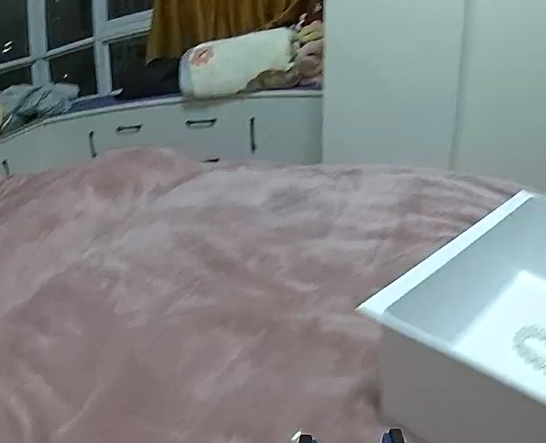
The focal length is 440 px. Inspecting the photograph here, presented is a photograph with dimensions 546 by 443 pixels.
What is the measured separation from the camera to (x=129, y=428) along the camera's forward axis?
287mm

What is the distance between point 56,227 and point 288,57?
47.38 inches

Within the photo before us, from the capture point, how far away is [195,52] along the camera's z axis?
163.7 cm

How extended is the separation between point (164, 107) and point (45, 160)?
71.9 centimetres

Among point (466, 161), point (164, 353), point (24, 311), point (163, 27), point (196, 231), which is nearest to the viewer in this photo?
point (164, 353)

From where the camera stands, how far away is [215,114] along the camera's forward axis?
1.71 m

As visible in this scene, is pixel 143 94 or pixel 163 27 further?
pixel 163 27

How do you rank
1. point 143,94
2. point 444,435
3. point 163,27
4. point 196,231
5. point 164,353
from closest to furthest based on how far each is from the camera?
point 444,435 → point 164,353 → point 196,231 → point 143,94 → point 163,27

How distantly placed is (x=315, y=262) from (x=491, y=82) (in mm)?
1005

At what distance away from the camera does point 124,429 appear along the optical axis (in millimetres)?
285

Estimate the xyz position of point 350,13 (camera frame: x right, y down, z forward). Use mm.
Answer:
(186, -602, 1121)

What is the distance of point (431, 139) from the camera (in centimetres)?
120.1

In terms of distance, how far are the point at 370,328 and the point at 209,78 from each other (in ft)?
4.71

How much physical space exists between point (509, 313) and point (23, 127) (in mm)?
2143

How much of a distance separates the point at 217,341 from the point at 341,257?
7.48 inches

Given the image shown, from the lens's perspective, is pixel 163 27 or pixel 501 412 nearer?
pixel 501 412

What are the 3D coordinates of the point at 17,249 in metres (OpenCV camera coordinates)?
(-0.335, 0.014, 0.501)

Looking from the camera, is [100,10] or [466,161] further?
[100,10]

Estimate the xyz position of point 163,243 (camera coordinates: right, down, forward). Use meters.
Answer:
(-0.136, 0.023, 0.536)

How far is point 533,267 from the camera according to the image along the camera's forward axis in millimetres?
433

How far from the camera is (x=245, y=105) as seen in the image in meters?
1.65

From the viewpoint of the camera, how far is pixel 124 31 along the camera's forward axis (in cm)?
226.9

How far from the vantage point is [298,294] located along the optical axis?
0.44 m
